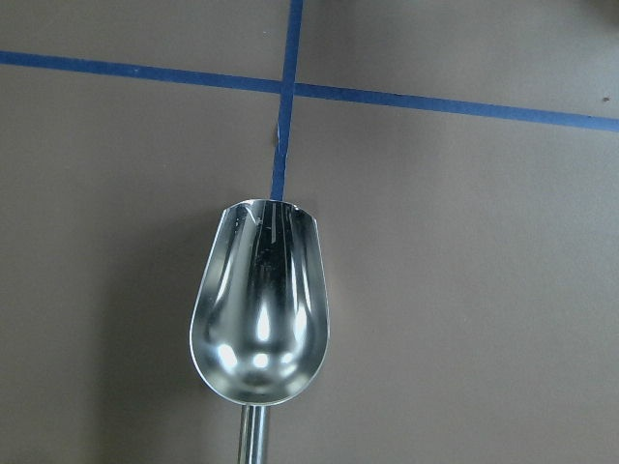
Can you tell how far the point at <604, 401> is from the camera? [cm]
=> Looks like 36.8 cm.
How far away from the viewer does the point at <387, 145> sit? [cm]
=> 35.7 cm or so.
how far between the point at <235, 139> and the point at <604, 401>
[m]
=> Straight line: 0.369 m.
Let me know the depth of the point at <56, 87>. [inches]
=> Approximately 13.6 in.
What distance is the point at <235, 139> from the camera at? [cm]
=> Looks like 35.1 cm.
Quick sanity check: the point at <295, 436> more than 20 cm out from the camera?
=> yep
